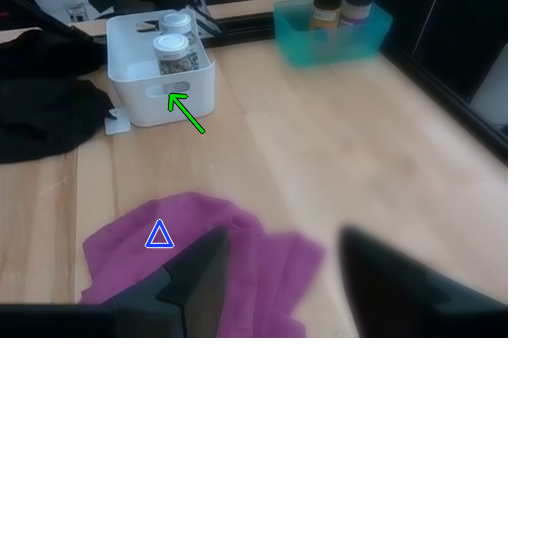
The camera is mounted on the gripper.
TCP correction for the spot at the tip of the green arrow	4.9 inches to the left and 0.5 inches up.
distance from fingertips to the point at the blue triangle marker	9.5 inches.
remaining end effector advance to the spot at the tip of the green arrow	14.0 inches.
